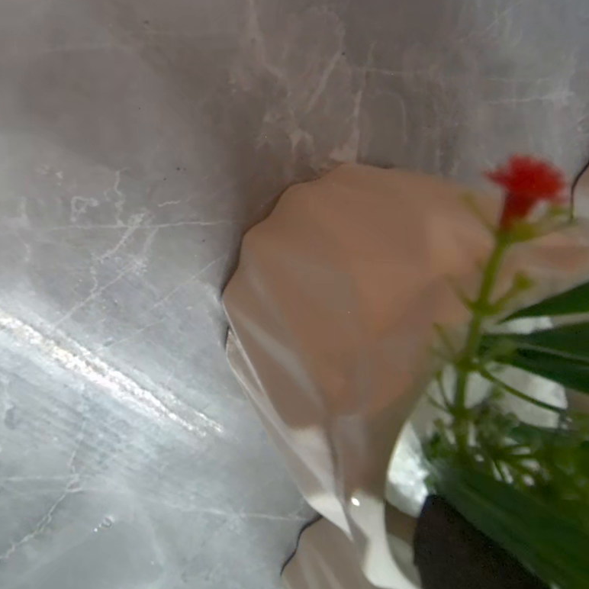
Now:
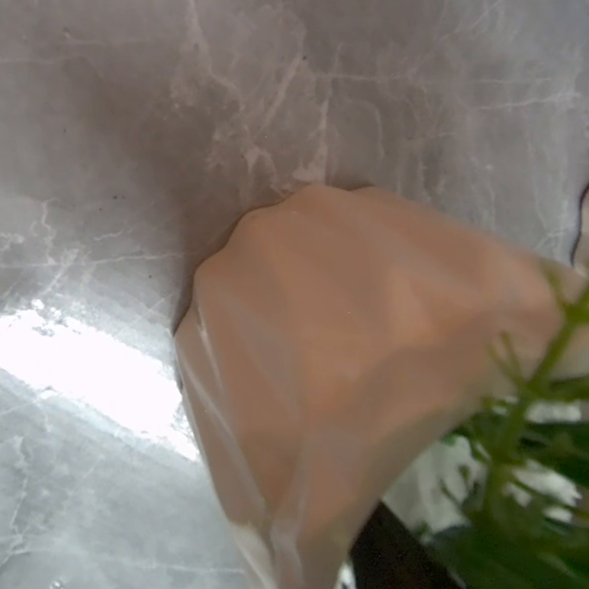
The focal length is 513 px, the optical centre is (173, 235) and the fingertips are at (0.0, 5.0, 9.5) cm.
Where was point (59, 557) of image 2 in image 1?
[110, 496]
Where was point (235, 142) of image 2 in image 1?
[282, 124]
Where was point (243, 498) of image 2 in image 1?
[307, 408]
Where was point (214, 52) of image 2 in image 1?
[268, 45]
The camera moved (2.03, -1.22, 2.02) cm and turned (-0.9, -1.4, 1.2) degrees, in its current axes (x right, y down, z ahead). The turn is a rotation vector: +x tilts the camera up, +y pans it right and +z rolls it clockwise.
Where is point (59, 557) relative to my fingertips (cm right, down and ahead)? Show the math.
Same point in image 1: (110, 496)
Lens distortion: small
With the camera's turn undone = (110, 496) rotated by (0.9, 1.4, -1.2) degrees = (128, 486)
Shift in y = 486 - 557 = -71 px
Pixels from centre = 486 - 235 = 251 px
Depth = (focal length * move down - pixels from centre * move ahead) / shift = (513 * (-1.22) - 251 * 2.02) / (-71) = (-625.86 - 507.02) / (-71) = -1132.88 / (-71) = 16.0 cm
Right of the camera: about -3.5 cm
Down from the camera: about 9.4 cm
Offset = (right, down, depth) - fingertips = (-3.5, 9.4, 16.0) - (0.0, 5.0, 9.5) = (-3.5, 4.4, 6.5) cm
Between the fingers? no
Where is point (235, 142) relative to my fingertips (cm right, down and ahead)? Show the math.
Same point in image 1: (282, 124)
Lens distortion: small
With the camera's turn undone = (282, 124) rotated by (0.9, 1.4, -1.2) degrees = (293, 112)
Shift in x = 293 - 235 = 58 px
Pixels from centre = 293 - 173 = 120 px
Depth = (focal length * move right - pixels from centre * move ahead) / shift = (513 * 2.03 - 120 * 2.02) / 58 = (1041.39 - 242.4) / 58 = 798.99 / 58 = 13.8 cm
Right of the camera: about 1.7 cm
Down from the camera: about -2.3 cm
Offset = (right, down, depth) - fingertips = (1.7, -2.3, 13.8) - (0.0, 5.0, 9.5) = (1.7, -7.3, 4.3) cm
Between the fingers? no
